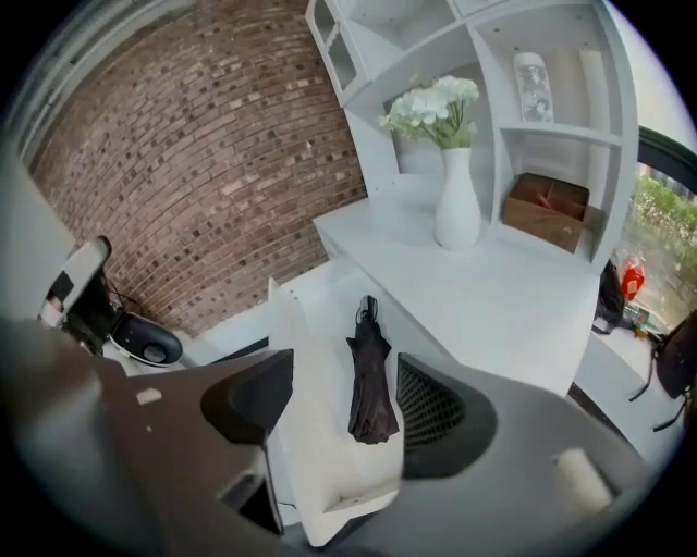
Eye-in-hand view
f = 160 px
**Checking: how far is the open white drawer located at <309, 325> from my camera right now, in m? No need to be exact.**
0.45 m

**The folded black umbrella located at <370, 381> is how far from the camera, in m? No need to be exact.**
0.24 m

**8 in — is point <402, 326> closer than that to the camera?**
no

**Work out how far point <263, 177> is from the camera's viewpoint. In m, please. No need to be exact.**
0.74 m

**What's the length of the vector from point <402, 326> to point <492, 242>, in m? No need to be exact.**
0.29 m

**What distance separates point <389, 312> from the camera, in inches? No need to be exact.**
16 in

